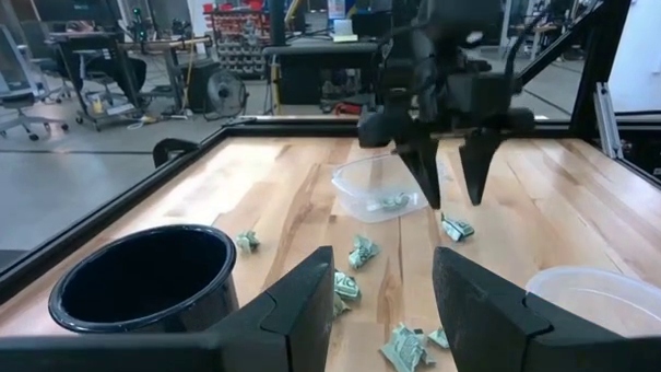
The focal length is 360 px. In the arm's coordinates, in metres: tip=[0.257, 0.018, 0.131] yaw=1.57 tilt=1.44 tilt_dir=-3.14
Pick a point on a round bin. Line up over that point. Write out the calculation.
Round bin: pixel (151, 285)
Going straight down, the gripper lands: below the picture
Error right in the picture: about -0.170 m
Error up in the picture: about 0.124 m
Picture right, in the arm's axes = (cos(yaw), sin(yaw)) = (cos(1.57), sin(1.57)) = (0.001, 1.000)
Picture up, in the arm's axes = (-sin(yaw), cos(yaw)) = (-1.000, 0.001)
Move = error right * picture right + error up * picture up = -0.170 * (0.001, 1.000) + 0.124 * (-1.000, 0.001) = (-0.124, -0.170) m
Target = tip + move = (0.257, 0.018) + (-0.124, -0.170) = (0.133, -0.152) m
Length of the move = sqrt((-0.124)^2 + (-0.170)^2) = 0.210 m
Already lined up (within 0.02 m)? 0.210 >= 0.02, so no
